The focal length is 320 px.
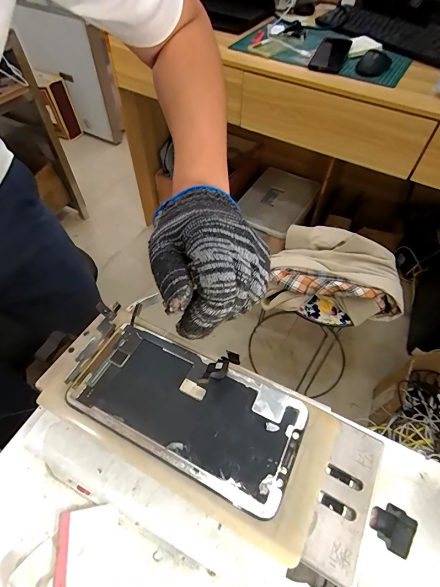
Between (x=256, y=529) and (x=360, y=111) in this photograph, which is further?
(x=360, y=111)

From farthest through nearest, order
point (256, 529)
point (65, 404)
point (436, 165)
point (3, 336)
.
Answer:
point (436, 165)
point (3, 336)
point (65, 404)
point (256, 529)

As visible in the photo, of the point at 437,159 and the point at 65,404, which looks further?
the point at 437,159

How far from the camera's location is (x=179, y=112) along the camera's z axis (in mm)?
314

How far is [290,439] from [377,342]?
118.7 centimetres

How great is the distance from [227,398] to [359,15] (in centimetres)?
124.6

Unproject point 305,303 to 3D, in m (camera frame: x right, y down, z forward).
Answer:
(0.214, 0.026, 0.810)

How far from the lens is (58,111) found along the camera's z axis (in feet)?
6.04

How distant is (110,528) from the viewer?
0.28 m

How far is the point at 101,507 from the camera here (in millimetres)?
291

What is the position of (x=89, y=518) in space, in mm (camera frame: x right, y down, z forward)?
(-115, 199, 285)

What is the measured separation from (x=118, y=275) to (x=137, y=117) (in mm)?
683

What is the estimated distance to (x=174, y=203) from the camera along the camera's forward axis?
0.877 feet

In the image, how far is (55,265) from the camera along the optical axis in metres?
0.55

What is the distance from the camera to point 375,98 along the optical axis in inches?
28.24

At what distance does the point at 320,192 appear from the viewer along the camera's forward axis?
128.9 centimetres

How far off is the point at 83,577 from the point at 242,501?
0.652 feet

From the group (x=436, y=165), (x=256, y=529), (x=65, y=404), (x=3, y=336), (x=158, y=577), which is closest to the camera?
(x=256, y=529)

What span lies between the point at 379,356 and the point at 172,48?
1213 millimetres

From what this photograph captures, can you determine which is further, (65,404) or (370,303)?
(370,303)

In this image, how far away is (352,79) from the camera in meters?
0.77

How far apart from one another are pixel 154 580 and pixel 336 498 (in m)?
0.20

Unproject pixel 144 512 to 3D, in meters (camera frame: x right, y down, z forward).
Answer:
(-0.053, 0.153, 0.225)
